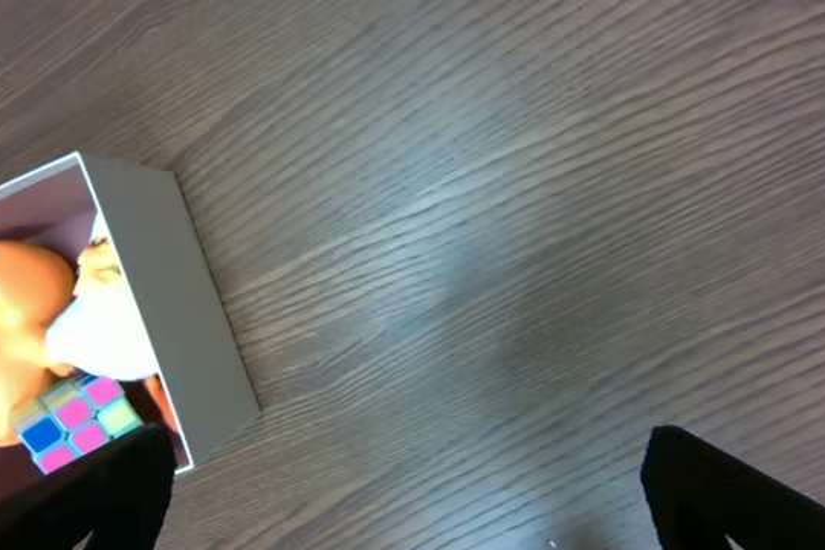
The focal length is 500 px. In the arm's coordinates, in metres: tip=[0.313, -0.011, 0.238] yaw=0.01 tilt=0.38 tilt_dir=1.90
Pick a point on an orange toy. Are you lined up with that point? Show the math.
Orange toy: at (12, 281)
Spot straight below the gripper: (448, 300)
Error right in the image ≈ -0.288 m
Error up in the image ≈ 0.013 m
Image right, in the arm's axes = (cos(yaw), sin(yaw)) = (cos(0.01), sin(0.01)) = (1.000, 0.010)
Image up, in the arm's axes = (-sin(yaw), cos(yaw)) = (-0.010, 1.000)
Move = error right * image right + error up * image up = -0.288 * (1.000, 0.010) + 0.013 * (-0.010, 1.000) = (-0.288, 0.010) m
Goal = tip + move = (0.313, -0.011) + (-0.288, 0.010) = (0.025, -0.001) m
Length of the move = sqrt((-0.288)^2 + 0.010^2) = 0.288 m
Lined up (within 0.02 m)? 0.288 >= 0.02, so no
